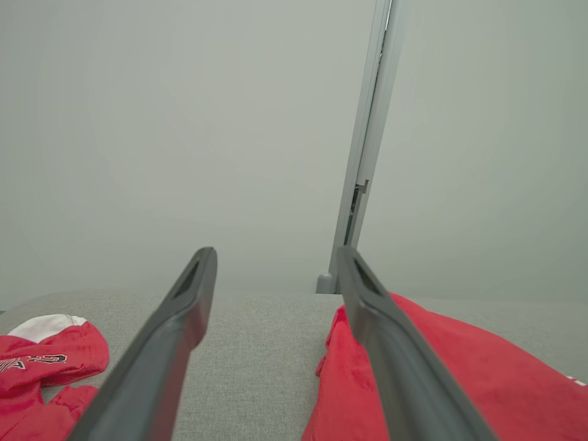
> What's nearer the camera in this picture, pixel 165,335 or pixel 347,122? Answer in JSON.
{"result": "pixel 165,335"}
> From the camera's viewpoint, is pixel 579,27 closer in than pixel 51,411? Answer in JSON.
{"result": false}
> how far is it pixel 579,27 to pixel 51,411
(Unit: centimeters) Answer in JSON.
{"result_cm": 112}
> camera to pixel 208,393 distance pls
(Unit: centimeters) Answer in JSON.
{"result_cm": 27}
